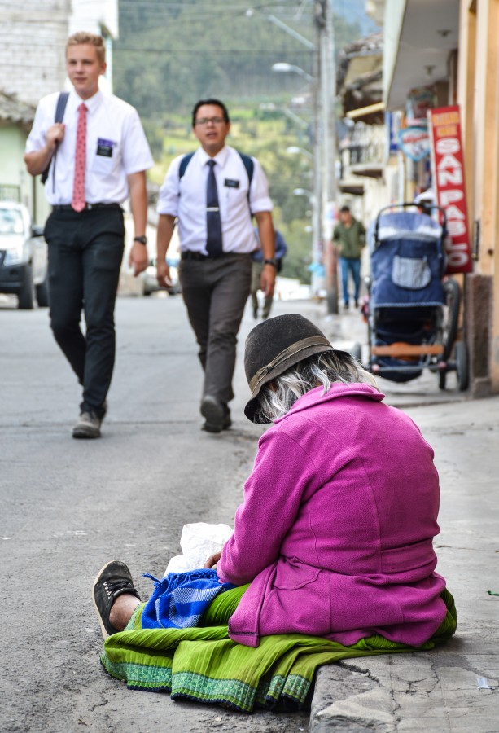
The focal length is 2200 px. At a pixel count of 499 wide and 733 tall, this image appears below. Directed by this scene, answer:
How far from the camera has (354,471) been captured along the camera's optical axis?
17.7 ft

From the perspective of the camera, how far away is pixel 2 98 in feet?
233

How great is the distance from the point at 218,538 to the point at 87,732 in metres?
1.39

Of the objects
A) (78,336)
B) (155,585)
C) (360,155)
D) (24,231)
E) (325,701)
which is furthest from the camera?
(360,155)

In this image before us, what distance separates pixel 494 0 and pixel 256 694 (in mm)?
11527

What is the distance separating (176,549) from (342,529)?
291cm

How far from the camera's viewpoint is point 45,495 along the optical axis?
998 cm

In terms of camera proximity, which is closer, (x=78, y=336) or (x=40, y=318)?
(x=78, y=336)

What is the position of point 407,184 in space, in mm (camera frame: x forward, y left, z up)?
(39635, -2839, 3270)

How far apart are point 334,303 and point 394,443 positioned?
37.5 meters

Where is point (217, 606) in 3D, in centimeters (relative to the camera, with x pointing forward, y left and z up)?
(584, 8, -64)

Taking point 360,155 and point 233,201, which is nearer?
point 233,201

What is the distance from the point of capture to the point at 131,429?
547 inches

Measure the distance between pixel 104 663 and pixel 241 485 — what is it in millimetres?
4647

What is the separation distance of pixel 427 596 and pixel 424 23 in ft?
62.0

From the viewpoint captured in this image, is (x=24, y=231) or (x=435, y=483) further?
(x=24, y=231)

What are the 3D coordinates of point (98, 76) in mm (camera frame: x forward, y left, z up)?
(13027, 895, 1715)

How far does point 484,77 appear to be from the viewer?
650 inches

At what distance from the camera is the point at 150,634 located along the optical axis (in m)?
5.74

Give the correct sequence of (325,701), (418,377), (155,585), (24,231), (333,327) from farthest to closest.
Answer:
1. (24,231)
2. (333,327)
3. (418,377)
4. (155,585)
5. (325,701)

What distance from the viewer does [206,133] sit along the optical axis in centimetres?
1354

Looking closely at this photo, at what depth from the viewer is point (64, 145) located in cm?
1298

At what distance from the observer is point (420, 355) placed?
1756cm
